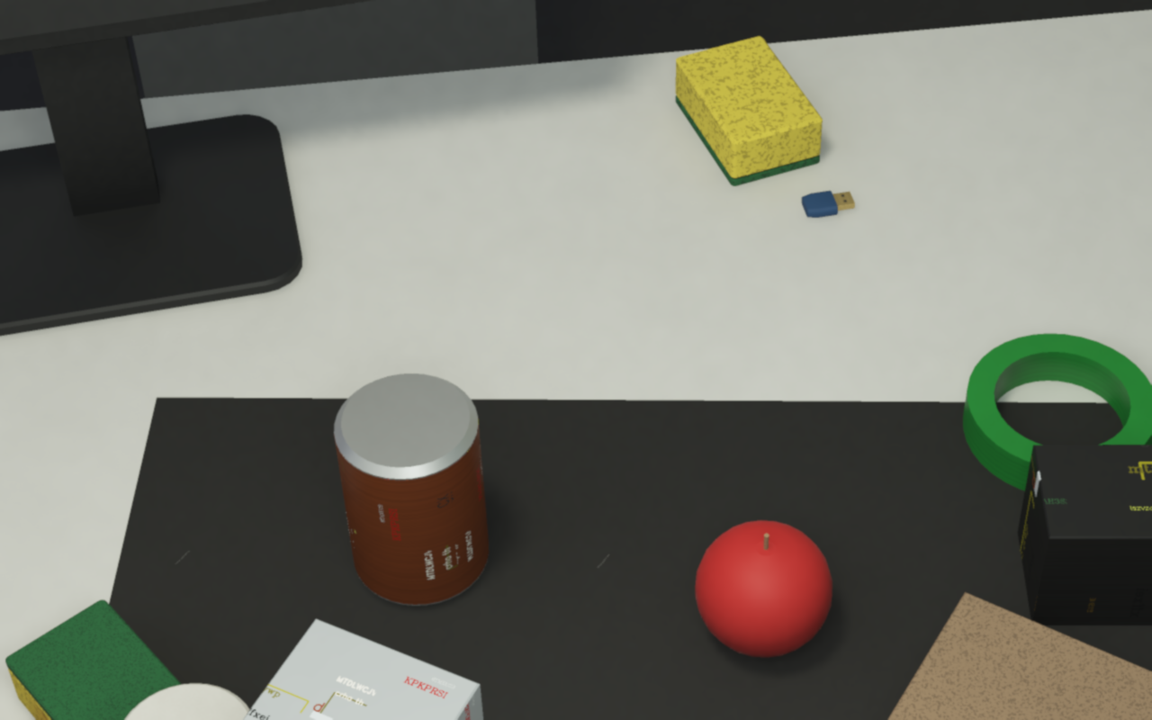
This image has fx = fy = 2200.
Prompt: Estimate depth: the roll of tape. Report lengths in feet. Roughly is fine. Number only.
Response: 4

